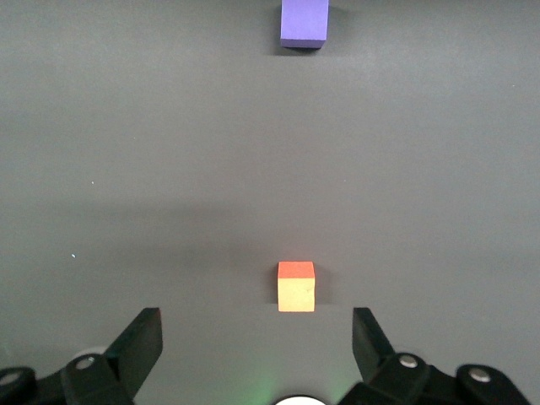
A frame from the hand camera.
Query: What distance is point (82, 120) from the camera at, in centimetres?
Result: 53.1 centimetres
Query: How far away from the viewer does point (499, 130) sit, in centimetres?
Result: 50.4 centimetres
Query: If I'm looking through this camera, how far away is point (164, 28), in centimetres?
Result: 48.7 centimetres
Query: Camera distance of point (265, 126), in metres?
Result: 0.520 metres
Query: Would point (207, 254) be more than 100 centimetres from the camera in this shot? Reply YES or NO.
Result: NO
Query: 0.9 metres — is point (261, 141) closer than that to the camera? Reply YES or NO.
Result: YES
